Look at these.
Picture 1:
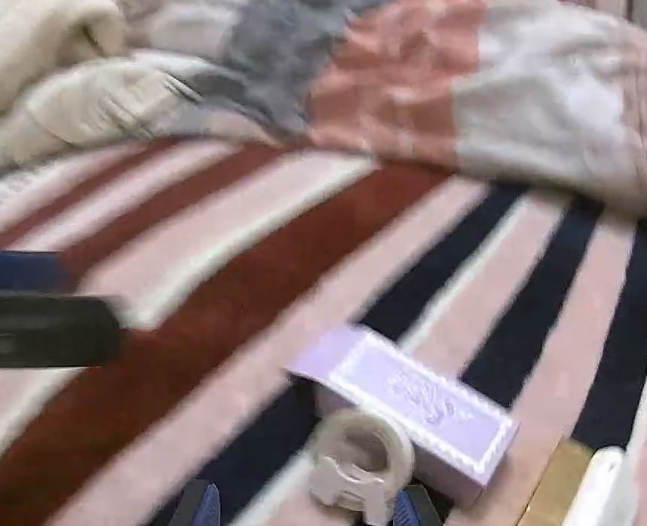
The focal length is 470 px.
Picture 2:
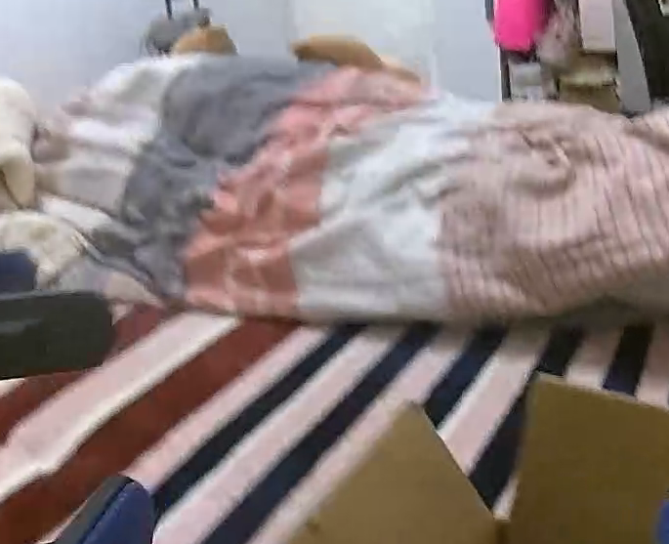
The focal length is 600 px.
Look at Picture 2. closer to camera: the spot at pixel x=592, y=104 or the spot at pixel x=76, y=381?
The spot at pixel x=76, y=381.

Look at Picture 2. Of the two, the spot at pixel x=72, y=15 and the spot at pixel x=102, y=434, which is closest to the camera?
The spot at pixel x=102, y=434.

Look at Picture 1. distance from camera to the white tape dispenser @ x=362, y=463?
0.179 m.

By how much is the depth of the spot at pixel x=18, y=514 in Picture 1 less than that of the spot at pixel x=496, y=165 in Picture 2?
0.422 m.

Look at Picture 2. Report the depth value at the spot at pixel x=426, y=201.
0.605 m.

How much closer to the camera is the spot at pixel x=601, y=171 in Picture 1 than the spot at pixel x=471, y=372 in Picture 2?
0.186 m.

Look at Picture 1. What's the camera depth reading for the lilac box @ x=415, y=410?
0.182 m.

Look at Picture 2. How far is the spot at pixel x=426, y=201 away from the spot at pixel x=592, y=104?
2.242 m.

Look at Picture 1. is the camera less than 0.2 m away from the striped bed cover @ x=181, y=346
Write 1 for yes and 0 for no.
0

